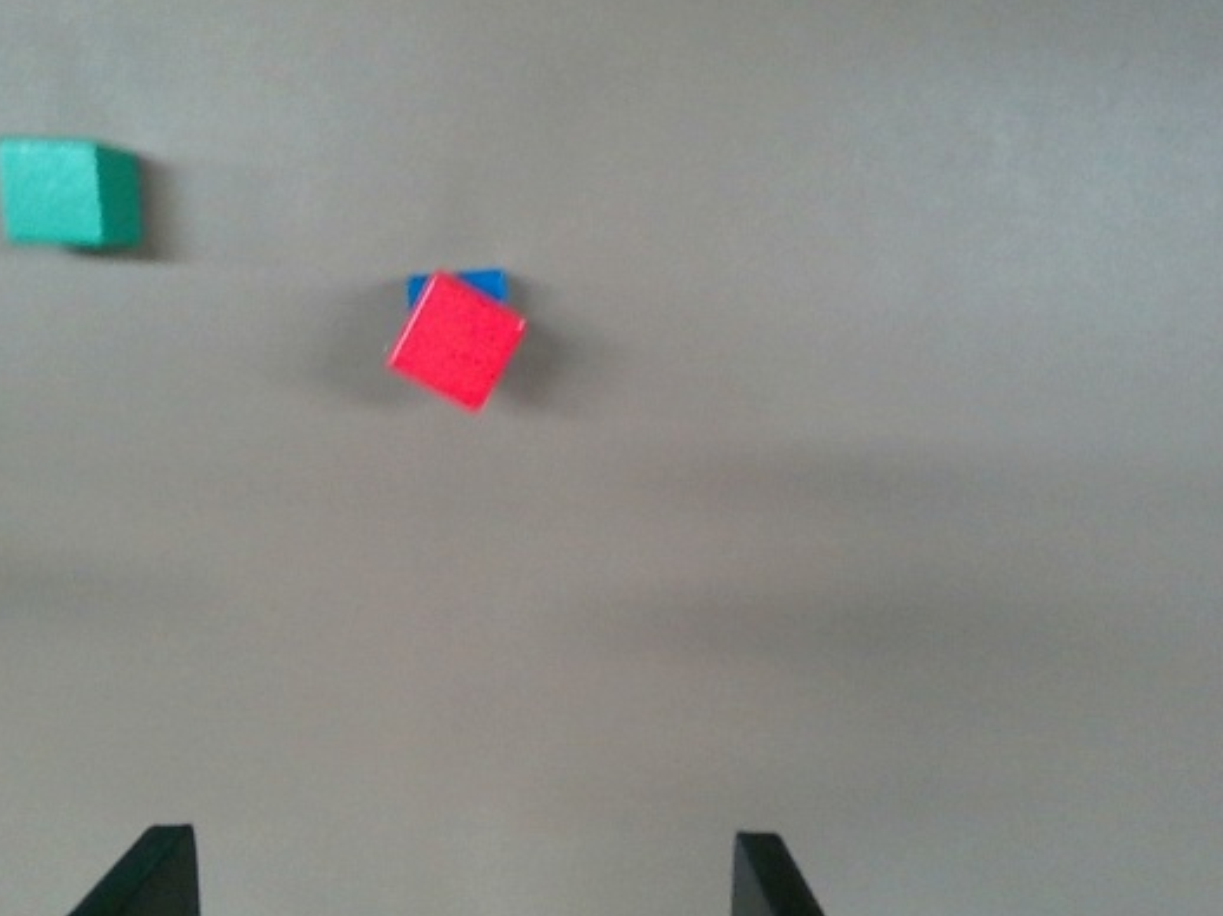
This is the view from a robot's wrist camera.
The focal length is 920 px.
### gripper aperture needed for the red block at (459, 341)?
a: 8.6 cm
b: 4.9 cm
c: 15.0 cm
b

